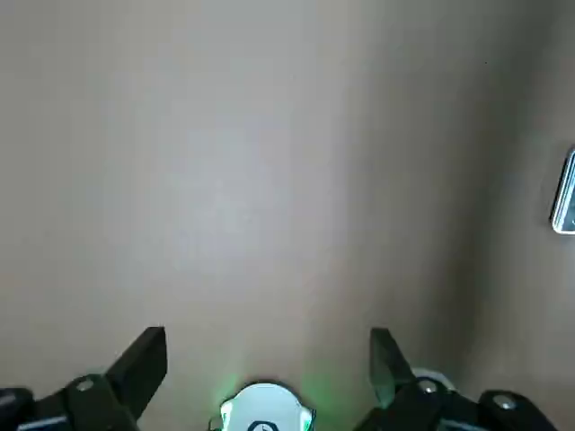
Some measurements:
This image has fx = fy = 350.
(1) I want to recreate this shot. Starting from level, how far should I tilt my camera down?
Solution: 75°
